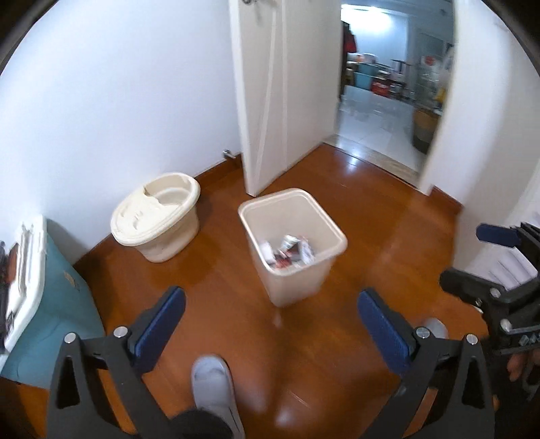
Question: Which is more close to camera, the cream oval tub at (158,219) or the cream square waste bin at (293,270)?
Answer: The cream square waste bin.

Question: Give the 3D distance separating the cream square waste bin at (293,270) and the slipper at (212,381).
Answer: ~35.9 centimeters.

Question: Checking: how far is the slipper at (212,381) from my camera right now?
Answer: ~41.1 centimeters.

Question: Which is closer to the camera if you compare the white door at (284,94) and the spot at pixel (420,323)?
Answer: The spot at pixel (420,323).

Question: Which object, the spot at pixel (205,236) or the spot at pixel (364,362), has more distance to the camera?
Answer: The spot at pixel (205,236).

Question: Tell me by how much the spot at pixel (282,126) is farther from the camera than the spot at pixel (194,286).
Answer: ~23.5 centimeters.

